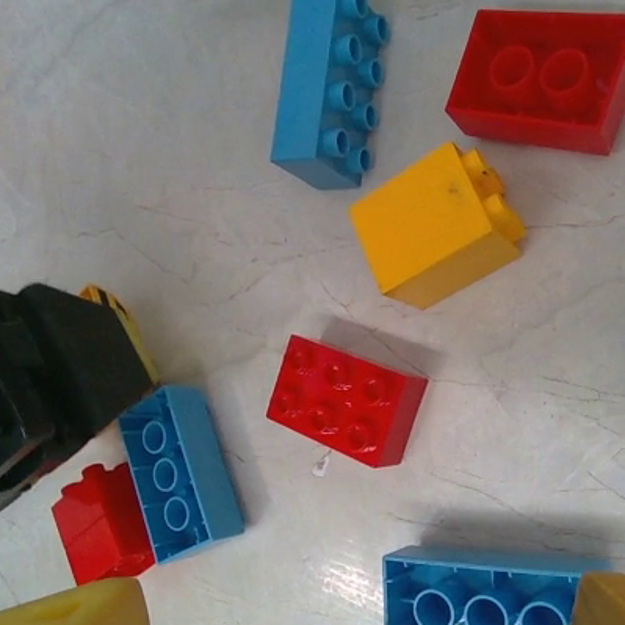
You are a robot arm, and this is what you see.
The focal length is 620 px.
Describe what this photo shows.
Several toy building bricks in red, blue and yellow are scattered on a pale grey surface with fine cracks or scratches. Some lie on their sides or upside down. A black object with a yellow and black part reaches in from the left edge, and yellow objects are partly visible along the bottom.
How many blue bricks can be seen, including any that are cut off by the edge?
Three
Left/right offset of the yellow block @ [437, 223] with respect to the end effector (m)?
0.024 meters to the right
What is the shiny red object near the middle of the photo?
A toy building brick
